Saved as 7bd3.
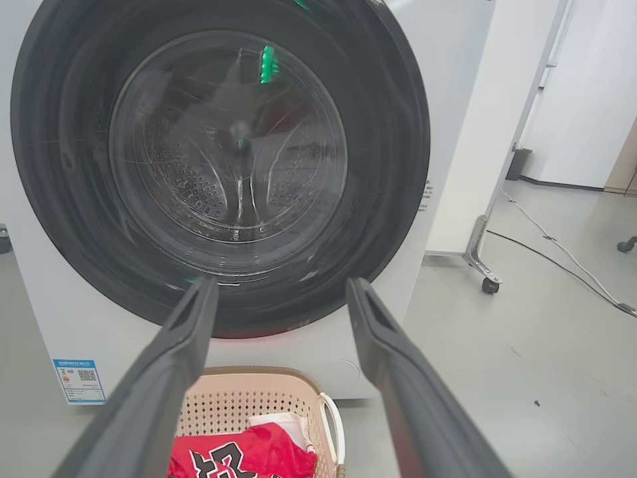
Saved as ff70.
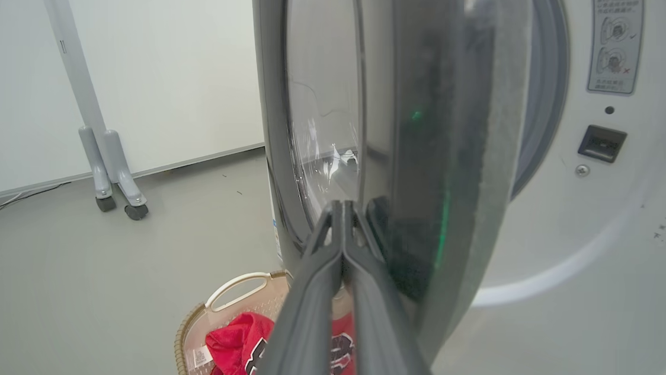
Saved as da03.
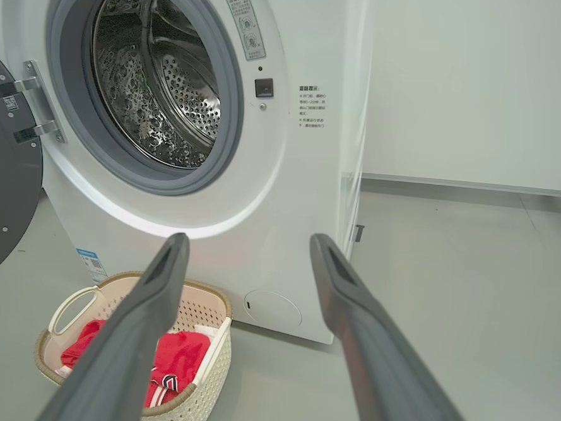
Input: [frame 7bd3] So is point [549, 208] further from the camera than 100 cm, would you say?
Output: Yes
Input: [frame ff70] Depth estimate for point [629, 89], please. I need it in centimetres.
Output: Approximately 17.3 cm.
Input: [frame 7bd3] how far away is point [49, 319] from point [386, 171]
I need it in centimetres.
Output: ~52.9 cm
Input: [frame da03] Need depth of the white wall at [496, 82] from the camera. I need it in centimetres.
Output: The camera is 78.7 cm from the white wall at [496, 82].
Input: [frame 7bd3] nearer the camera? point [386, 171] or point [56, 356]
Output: The closer one is point [386, 171].
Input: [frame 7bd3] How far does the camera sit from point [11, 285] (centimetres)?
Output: 80.1 cm, roughly.
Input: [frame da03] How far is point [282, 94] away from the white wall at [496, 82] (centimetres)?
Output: They're about 66.1 cm apart.
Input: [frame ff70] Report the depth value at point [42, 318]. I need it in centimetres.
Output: Maybe 53.6 cm.
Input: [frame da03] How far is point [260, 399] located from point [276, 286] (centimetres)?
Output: I get 18.8 cm.
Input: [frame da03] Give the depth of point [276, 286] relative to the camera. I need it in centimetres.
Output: Maybe 49.9 cm.
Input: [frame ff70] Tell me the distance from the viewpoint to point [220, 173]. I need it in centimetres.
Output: Roughly 117.6 cm.
